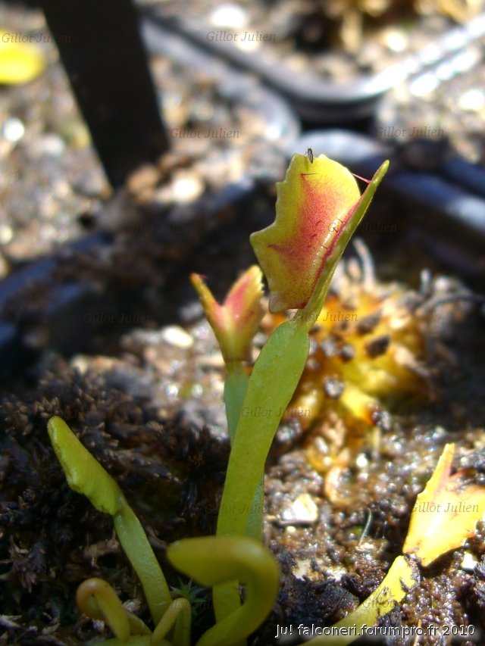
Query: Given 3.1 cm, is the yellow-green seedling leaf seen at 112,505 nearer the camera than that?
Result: No
